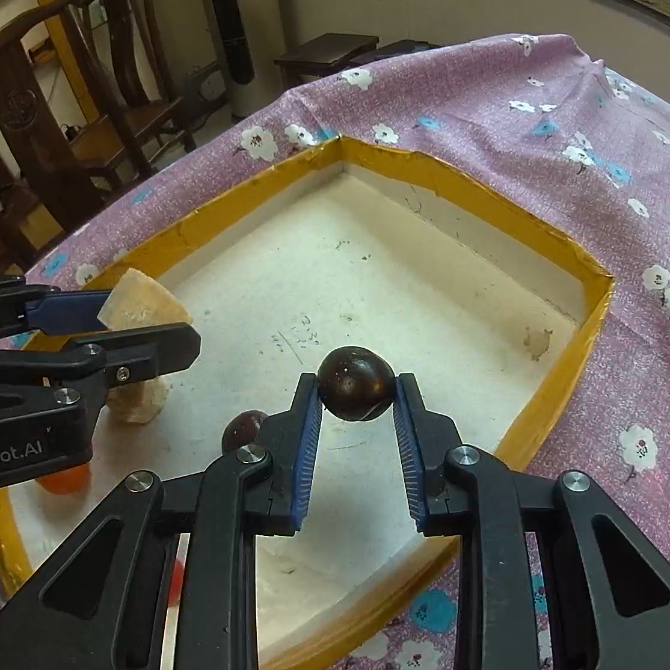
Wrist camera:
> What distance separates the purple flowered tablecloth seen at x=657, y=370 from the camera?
0.145 m
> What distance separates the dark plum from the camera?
0.108 m
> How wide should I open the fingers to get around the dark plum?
0.024 m
